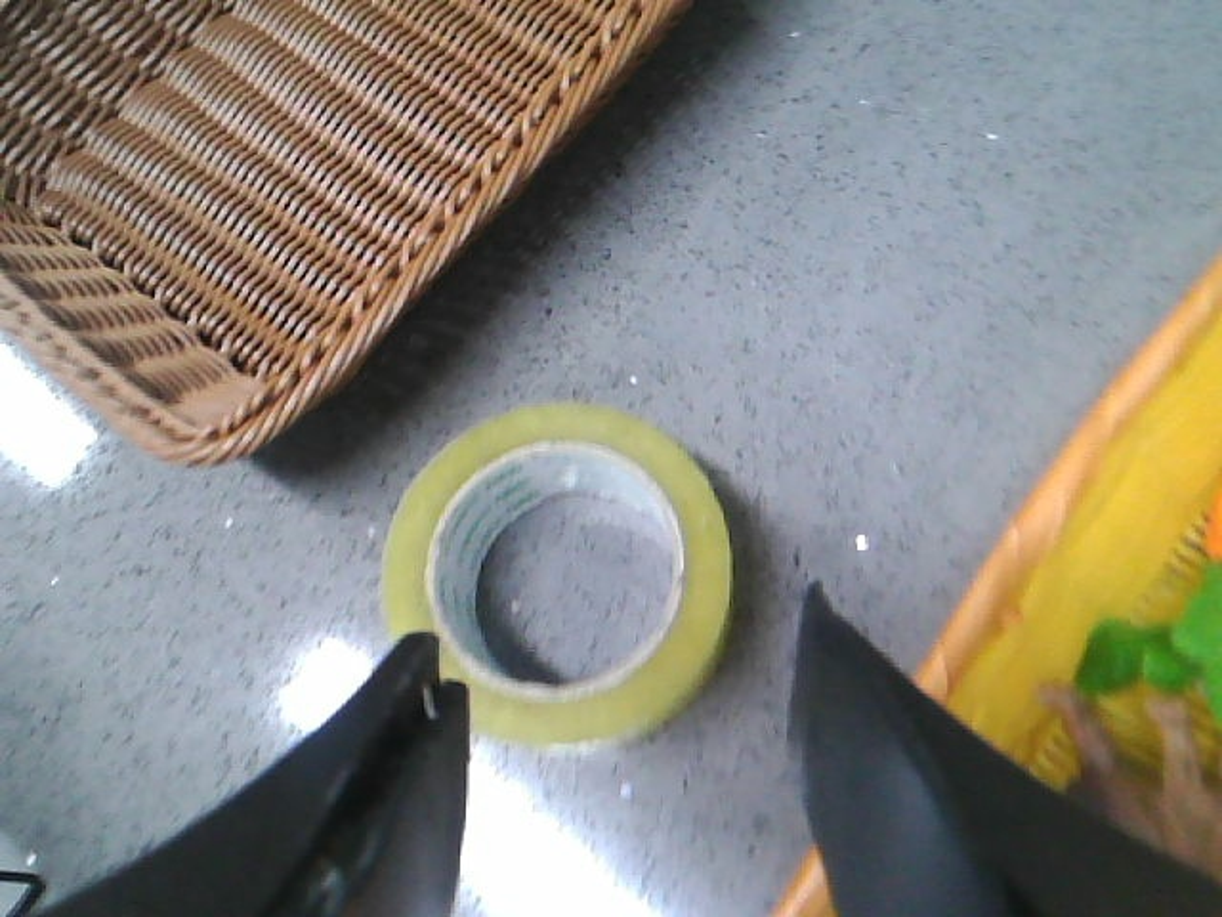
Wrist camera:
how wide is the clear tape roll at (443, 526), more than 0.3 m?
no
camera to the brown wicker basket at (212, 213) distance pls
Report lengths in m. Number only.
0.393
